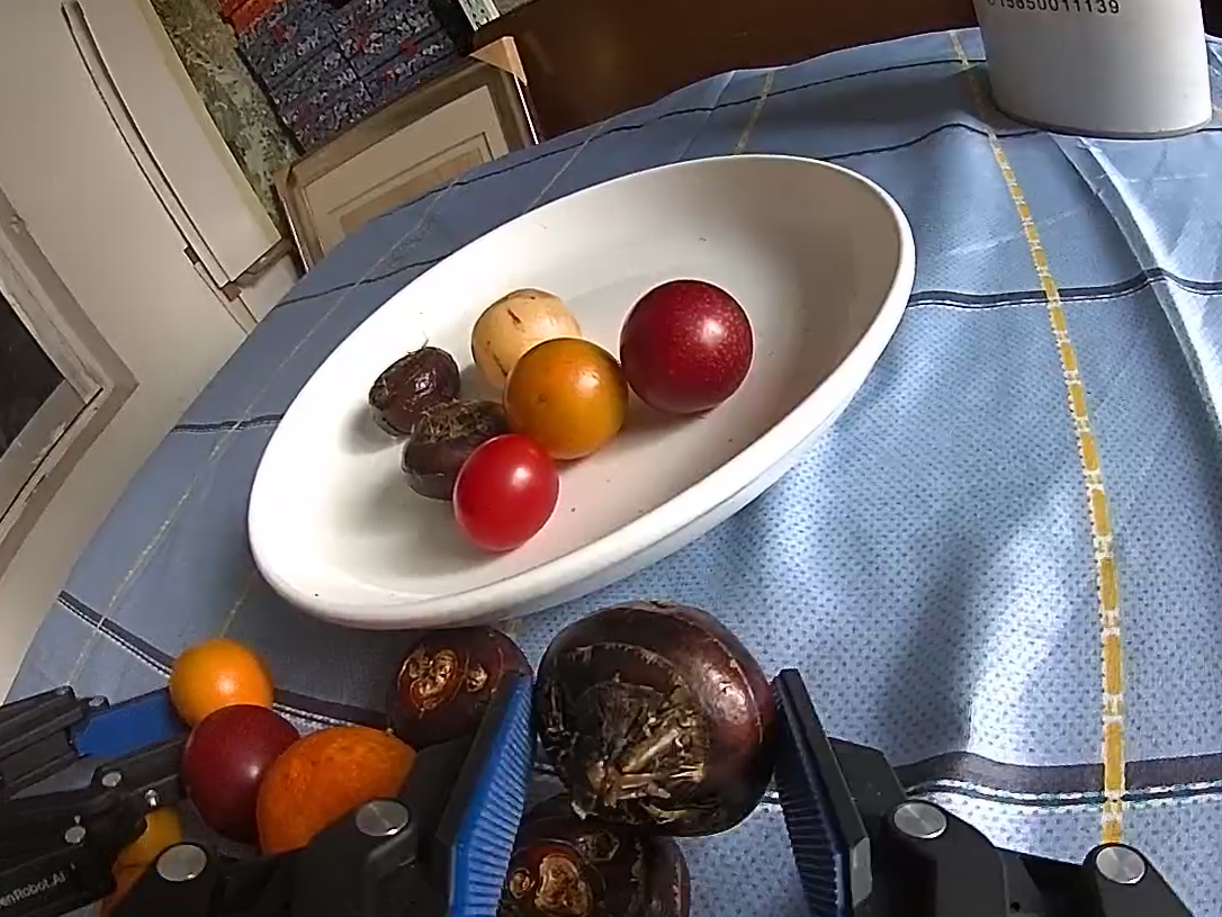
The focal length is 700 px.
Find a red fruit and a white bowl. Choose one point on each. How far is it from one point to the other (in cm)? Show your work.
Red fruit: pixel (690, 343), depth ≈ 18.6 cm
White bowl: pixel (808, 242), depth ≈ 24.7 cm
Difference in the image plane ≈ 7.6 cm
Depth difference = 24.7 - 18.6 = 6.1 cm
Straight-line distance = sqrt(difference in the image plane^2 + depth difference^2) = sqrt(7.6^2 + 6.1^2) = 9.7 cm
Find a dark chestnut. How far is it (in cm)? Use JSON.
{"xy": [652, 703], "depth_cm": 10.4}
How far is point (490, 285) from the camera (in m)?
0.326
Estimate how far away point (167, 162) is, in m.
1.045
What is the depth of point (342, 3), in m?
1.067
